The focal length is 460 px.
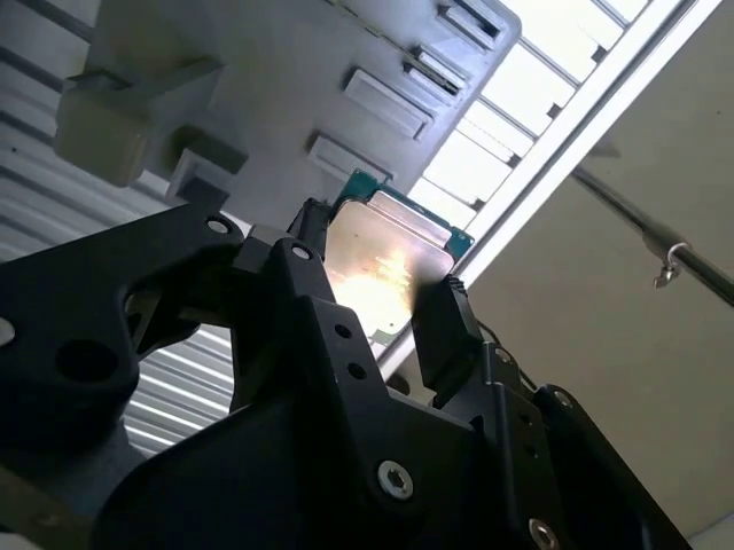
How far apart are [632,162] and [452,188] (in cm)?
107.0

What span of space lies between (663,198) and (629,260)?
0.627 ft

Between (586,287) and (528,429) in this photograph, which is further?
(586,287)

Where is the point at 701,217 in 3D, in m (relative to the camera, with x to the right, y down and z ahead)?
(0.931, -0.159, 1.247)

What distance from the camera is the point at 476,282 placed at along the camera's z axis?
53.03 inches

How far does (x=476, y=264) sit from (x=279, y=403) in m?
0.30

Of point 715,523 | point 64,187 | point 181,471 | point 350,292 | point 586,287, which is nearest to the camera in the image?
point 181,471

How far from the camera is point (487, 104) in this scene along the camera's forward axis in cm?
29.7

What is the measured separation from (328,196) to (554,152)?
0.531 feet

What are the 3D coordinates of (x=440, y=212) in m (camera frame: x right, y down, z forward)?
(0.056, -0.046, 0.337)

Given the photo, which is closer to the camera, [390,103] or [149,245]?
[149,245]

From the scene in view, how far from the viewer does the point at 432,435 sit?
3.20 inches

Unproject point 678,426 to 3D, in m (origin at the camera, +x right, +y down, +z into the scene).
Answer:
(1.180, 0.578, 1.696)

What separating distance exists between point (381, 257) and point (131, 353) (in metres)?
0.08

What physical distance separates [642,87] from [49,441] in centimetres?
35.1

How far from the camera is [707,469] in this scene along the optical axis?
185.0cm

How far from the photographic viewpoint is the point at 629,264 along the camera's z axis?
1308 mm

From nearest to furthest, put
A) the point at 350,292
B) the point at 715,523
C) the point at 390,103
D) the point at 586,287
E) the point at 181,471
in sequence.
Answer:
the point at 181,471, the point at 350,292, the point at 390,103, the point at 586,287, the point at 715,523

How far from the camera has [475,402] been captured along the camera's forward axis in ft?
0.33

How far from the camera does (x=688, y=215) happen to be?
1.24 meters

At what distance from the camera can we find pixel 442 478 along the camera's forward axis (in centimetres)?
7.4

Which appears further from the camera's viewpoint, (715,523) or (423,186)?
(715,523)

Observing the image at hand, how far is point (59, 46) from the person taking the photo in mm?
276
